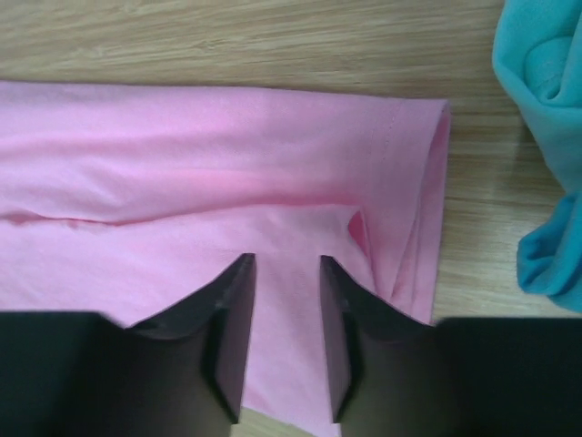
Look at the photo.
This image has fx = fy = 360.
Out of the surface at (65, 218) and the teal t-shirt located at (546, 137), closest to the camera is the teal t-shirt located at (546, 137).
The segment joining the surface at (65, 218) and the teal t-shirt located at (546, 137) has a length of 0.304 metres.
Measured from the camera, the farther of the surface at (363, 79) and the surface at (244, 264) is the surface at (363, 79).
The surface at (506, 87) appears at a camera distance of 0.109 metres.
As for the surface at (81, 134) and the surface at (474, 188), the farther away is the surface at (81, 134).
